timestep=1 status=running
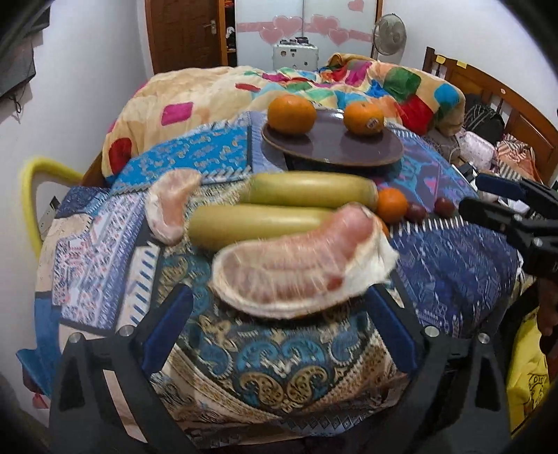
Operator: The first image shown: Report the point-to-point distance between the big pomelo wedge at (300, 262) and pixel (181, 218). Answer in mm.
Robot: 125
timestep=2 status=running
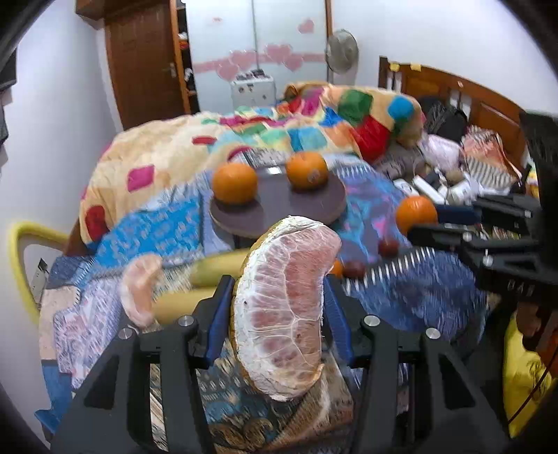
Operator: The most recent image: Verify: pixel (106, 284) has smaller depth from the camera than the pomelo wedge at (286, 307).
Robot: No
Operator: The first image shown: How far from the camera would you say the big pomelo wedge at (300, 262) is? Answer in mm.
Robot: 122
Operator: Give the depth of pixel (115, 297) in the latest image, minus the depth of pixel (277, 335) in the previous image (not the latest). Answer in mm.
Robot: 83
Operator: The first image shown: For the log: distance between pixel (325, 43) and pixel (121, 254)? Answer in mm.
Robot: 2269
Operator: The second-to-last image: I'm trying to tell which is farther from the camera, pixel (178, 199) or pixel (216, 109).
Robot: pixel (216, 109)
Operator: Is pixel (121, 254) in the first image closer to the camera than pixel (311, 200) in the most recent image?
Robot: Yes
